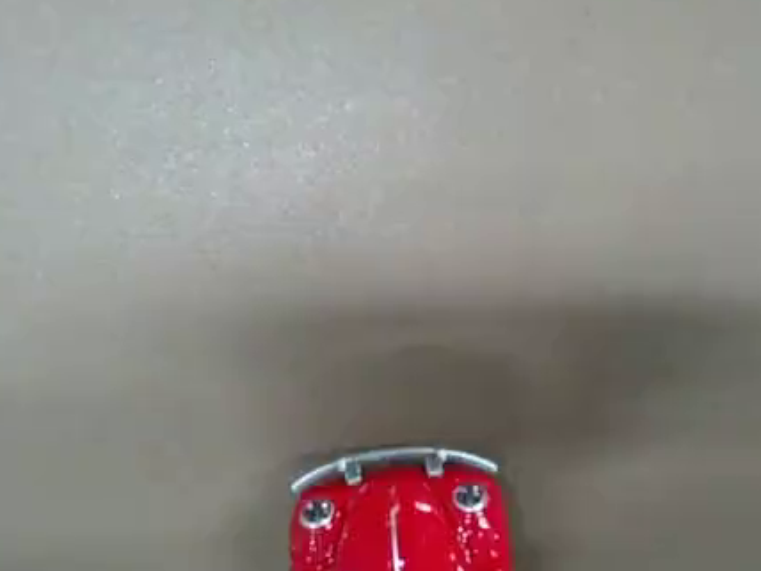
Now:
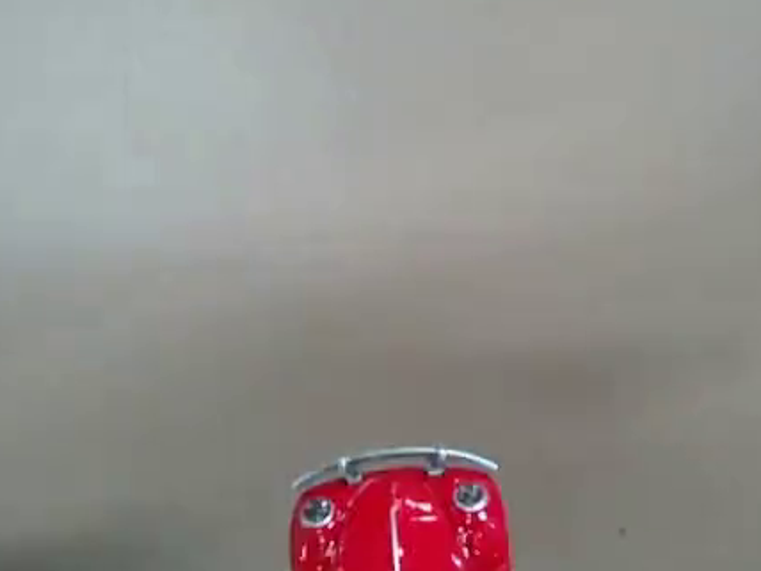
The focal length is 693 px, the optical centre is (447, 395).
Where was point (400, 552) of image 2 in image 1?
moved
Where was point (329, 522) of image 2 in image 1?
moved
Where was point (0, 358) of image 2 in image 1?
out of view
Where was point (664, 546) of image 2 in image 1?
out of view
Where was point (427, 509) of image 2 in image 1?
moved
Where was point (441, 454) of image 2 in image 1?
moved
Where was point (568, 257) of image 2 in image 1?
out of view
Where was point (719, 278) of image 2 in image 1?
out of view
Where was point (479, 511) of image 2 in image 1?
moved
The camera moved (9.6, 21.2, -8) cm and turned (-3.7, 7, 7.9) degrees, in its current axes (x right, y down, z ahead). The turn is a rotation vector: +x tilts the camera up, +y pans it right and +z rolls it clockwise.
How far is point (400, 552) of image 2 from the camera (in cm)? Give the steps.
Same point in image 1: it moved, so can't triangulate
Depth ≈ 13.4 cm
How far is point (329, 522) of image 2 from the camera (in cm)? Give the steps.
Same point in image 1: it moved, so can't triangulate
Depth ≈ 13.9 cm
